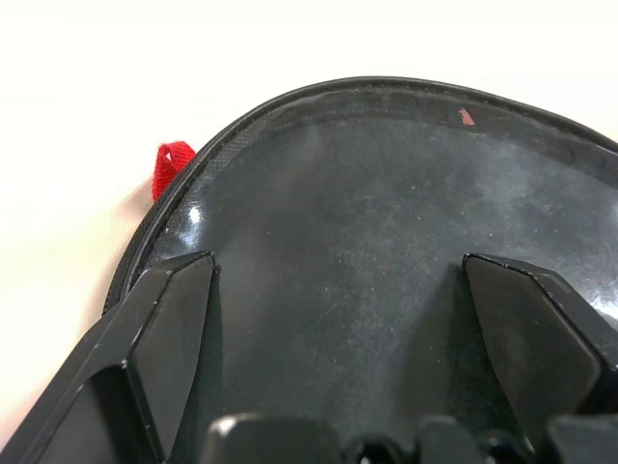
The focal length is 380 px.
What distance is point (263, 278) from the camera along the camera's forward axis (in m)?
0.103

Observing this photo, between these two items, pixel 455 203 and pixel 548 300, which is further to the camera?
pixel 455 203

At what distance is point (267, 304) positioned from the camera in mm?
99

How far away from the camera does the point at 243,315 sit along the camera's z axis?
0.319 feet

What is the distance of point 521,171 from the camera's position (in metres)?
0.132

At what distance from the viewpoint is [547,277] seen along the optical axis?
2.91 inches

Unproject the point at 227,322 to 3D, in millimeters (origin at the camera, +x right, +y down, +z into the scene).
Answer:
(-21, 23, 96)

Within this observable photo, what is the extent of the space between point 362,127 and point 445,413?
9.5 cm

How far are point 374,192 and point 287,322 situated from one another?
51 mm

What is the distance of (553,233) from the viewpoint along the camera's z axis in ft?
0.390

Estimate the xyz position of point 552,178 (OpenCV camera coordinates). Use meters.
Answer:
(0.085, -0.019, 0.131)

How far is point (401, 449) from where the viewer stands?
0.063 meters

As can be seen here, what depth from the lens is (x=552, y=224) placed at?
121mm

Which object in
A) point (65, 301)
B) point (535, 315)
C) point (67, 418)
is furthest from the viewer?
point (65, 301)

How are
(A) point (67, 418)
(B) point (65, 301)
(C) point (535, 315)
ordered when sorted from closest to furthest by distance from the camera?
(A) point (67, 418)
(C) point (535, 315)
(B) point (65, 301)

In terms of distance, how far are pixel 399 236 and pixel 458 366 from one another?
3.9 centimetres

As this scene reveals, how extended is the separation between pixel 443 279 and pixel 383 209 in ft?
0.092

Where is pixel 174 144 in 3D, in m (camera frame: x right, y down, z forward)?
(-0.048, -0.031, 0.134)

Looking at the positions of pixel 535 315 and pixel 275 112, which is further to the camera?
pixel 275 112

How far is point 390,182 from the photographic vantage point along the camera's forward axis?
12.6cm

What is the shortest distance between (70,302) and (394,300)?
0.092 m

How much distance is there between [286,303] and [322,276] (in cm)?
1.2

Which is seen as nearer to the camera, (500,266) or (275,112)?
(500,266)
